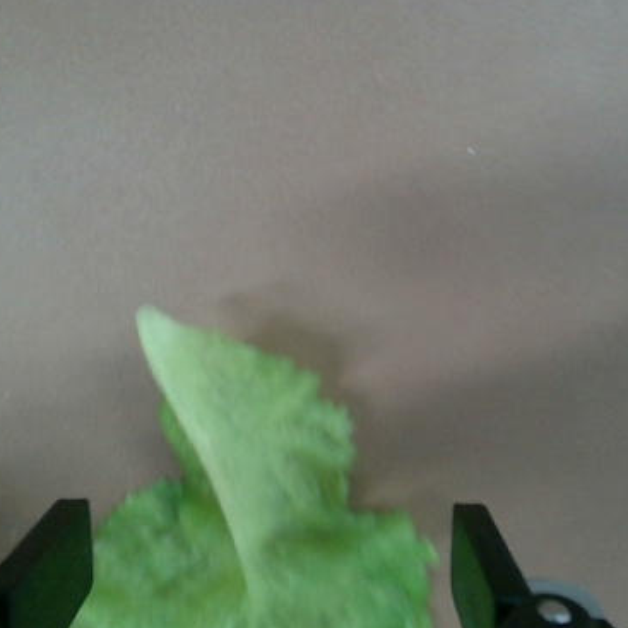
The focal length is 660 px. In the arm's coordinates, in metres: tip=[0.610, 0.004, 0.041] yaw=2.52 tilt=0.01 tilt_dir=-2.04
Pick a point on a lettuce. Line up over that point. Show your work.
Lettuce: pixel (259, 551)
Where the gripper would land: (281, 493)
Error right in the image: about -0.007 m
Error up in the image: about -0.018 m
Image right, in the arm's axes = (cos(yaw), sin(yaw)) = (cos(2.52), sin(2.52)) = (-0.813, 0.582)
Image up, in the arm's axes = (-sin(yaw), cos(yaw)) = (-0.582, -0.813)
Move = error right * image right + error up * image up = -0.007 * (-0.813, 0.582) + (-0.018) * (-0.582, -0.813) = (0.016, 0.011) m
Goal = tip + move = (0.610, 0.004) + (0.016, 0.011) = (0.626, 0.015) m
Length of the move = sqrt(0.016^2 + 0.011^2) = 0.019 m
Lined up before the move (within 0.02 m)? 0.019 < 0.02, so yes
